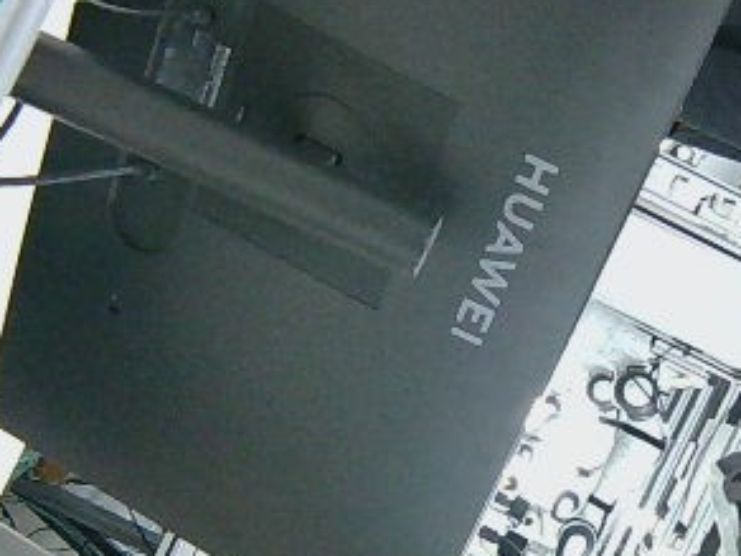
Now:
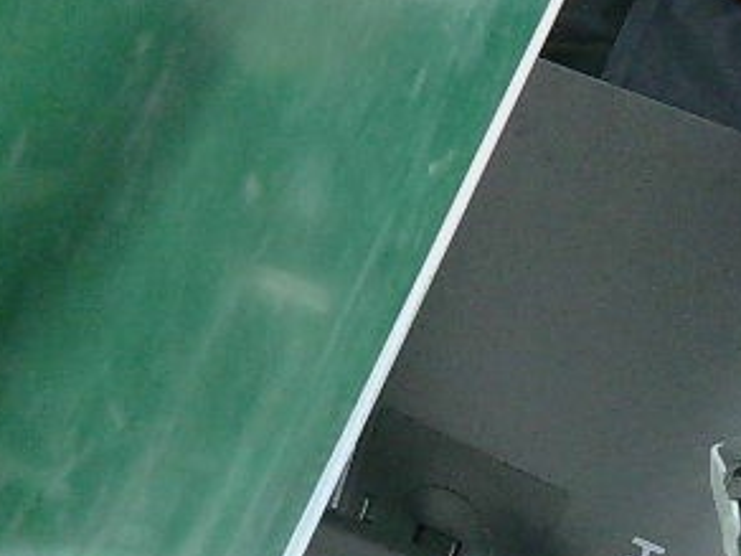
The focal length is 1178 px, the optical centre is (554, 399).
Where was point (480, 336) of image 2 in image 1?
out of view
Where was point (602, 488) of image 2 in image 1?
[497, 102]
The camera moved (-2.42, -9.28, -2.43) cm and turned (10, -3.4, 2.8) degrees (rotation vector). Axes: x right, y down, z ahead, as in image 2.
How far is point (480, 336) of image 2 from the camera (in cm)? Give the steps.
In image 1: out of view, so can't triangulate
Depth ~ 65.2 cm
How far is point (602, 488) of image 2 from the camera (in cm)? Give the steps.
In image 1: (497, 102)
Lens distortion: small
Corrected for the turn = (497, 102) rotated by (-10, 3.4, -2.8) degrees = (559, 315)
Disparity in y = 315 - 488 = -173 px
Pixels from centre = 315 - 399 = -84 px
Depth = (focal length * move down - pixels from centre * move ahead) / disparity = (1178 * (-9.28) - (-84) * (-2.43)) / (-173) = (-10931.84 - 204.12) / (-173) = -11135.96 / (-173) = 64.4 cm
